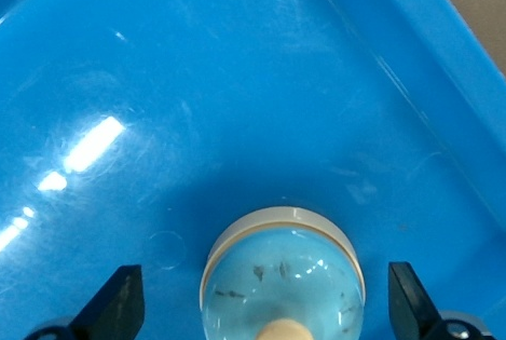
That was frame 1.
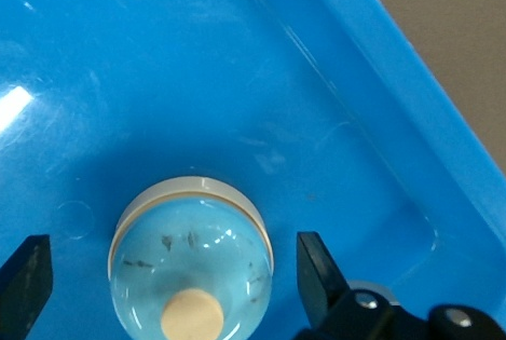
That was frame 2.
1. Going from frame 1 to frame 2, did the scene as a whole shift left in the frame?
Yes.
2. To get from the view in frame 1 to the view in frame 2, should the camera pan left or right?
Right.
